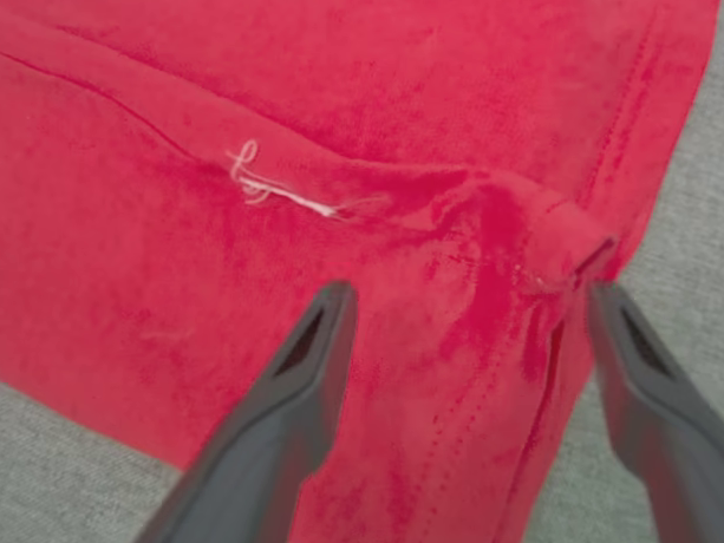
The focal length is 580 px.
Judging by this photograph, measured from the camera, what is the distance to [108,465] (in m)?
0.149

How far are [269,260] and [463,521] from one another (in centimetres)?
7.7

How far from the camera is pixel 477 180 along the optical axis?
0.443 feet

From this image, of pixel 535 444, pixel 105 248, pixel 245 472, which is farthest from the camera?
pixel 105 248

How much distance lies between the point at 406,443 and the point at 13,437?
3.81 inches

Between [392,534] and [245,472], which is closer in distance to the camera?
[245,472]

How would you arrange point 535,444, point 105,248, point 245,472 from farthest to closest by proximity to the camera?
1. point 105,248
2. point 535,444
3. point 245,472

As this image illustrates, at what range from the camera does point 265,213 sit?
0.500ft

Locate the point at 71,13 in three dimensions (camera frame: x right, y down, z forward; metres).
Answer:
(-0.082, -0.074, 0.178)

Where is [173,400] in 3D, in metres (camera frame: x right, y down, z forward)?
(-0.044, 0.031, 0.147)

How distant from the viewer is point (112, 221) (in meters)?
0.161

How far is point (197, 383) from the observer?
14.7 cm

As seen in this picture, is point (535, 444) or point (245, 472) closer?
point (245, 472)

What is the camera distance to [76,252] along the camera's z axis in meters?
0.161

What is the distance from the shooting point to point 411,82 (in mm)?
154

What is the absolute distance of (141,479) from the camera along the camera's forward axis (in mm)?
147

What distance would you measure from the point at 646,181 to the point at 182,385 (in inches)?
4.92

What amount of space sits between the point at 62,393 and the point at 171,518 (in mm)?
99

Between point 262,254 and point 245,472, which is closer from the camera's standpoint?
point 245,472

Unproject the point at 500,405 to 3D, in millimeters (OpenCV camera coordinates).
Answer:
(32, 31, 130)

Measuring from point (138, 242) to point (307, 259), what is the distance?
4.4cm

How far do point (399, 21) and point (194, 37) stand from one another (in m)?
0.057

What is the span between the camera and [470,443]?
130mm
